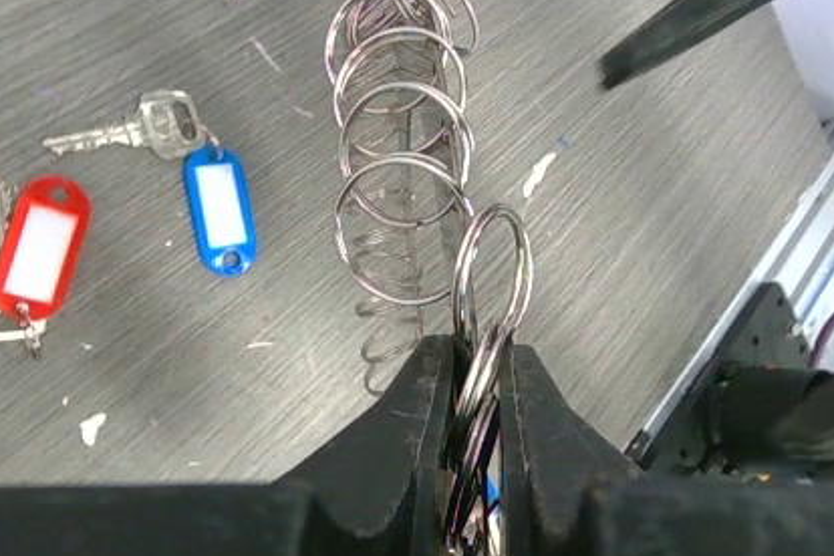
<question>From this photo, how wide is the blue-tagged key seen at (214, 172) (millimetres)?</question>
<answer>22</answer>
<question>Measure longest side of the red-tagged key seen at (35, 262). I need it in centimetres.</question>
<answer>4.9</answer>
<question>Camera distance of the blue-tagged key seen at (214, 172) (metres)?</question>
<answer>0.291</answer>
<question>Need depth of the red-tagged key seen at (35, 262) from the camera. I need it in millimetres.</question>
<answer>250</answer>
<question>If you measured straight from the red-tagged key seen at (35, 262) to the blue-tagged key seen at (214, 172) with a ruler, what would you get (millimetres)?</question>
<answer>69</answer>
